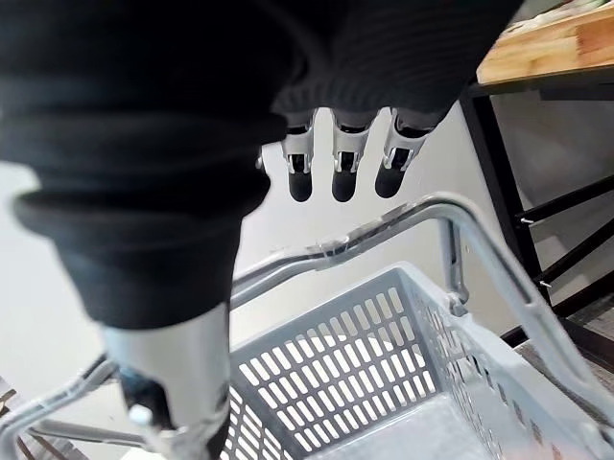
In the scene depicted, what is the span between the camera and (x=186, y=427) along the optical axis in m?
0.080

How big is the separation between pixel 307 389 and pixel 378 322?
0.121 m

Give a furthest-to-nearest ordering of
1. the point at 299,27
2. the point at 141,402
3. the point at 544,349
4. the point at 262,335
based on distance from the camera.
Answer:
the point at 262,335 → the point at 544,349 → the point at 141,402 → the point at 299,27

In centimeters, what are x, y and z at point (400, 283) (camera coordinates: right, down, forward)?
(11.4, 4.7, 32.6)

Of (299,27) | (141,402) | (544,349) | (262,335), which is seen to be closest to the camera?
(299,27)

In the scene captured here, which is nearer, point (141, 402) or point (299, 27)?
point (299, 27)

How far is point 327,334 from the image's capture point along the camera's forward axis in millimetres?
341

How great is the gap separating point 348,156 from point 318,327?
0.235m

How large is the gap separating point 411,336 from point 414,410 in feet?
0.344

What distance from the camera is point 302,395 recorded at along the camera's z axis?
359 millimetres

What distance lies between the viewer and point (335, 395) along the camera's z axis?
0.366m

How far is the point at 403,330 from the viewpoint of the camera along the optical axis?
0.344 m

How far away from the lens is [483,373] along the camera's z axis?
21.0 centimetres

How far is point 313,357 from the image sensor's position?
0.344 meters

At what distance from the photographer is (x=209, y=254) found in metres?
0.062

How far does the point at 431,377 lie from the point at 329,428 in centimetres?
14.9

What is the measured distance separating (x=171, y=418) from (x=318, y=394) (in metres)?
0.325

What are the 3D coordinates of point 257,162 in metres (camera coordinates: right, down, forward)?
(-0.009, -0.017, 0.063)

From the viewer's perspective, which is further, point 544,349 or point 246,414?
point 246,414

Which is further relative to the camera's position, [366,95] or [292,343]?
[292,343]

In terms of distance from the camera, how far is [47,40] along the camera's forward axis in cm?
3.9

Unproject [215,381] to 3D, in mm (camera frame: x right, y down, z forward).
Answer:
(-23, 39, 80)

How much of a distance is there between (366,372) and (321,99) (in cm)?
35.8
